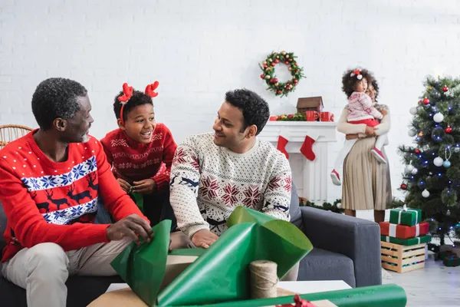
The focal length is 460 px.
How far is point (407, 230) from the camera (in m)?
3.260
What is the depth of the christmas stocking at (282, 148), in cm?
474.2
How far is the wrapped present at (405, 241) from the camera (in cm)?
323.8
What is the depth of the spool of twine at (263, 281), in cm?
104.0
